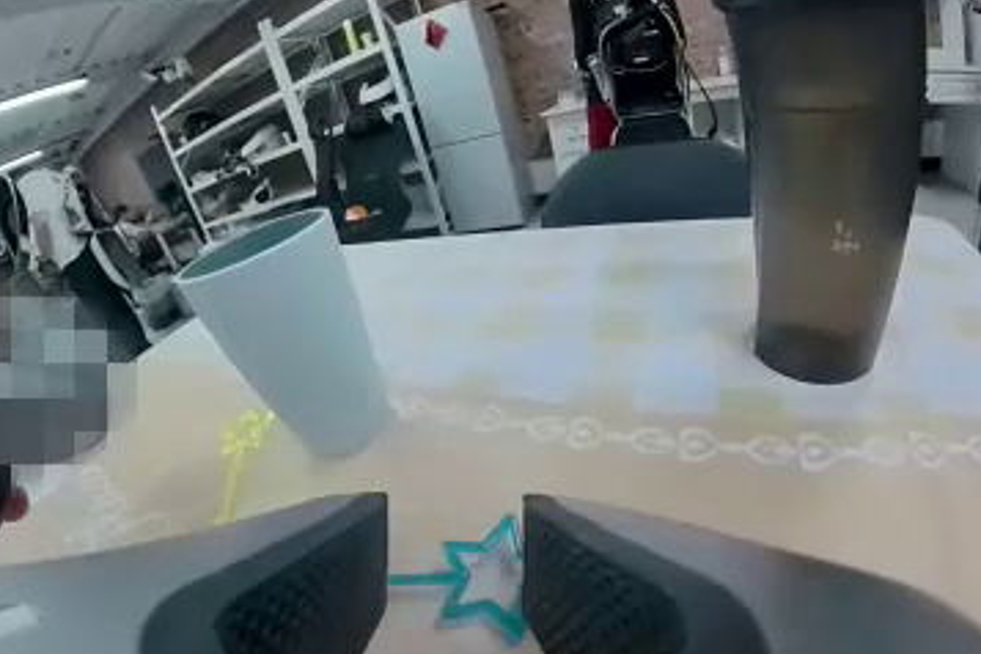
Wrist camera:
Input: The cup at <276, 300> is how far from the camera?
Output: 7 inches
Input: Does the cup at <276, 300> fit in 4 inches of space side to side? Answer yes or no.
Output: Yes
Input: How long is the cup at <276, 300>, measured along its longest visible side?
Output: 5 inches
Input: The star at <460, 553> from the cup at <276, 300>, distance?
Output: 5 inches
